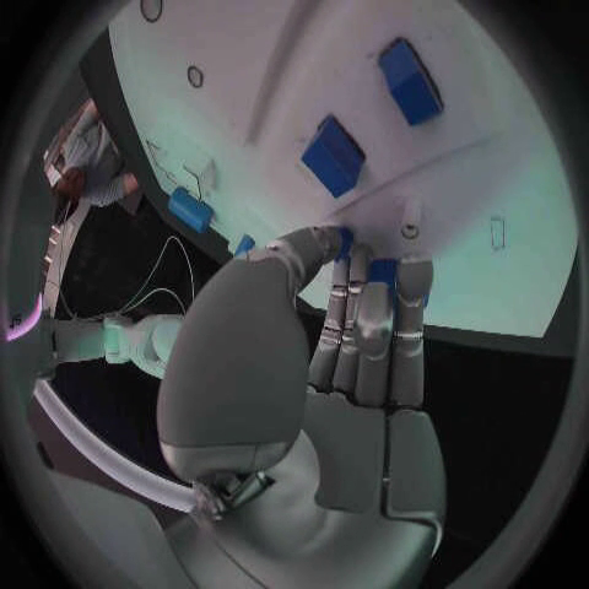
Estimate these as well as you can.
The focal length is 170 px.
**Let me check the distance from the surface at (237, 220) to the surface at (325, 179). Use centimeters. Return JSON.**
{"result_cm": 16.3}

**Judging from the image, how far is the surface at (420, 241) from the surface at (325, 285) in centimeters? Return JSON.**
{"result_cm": 15.5}

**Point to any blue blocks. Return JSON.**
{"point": [334, 156]}

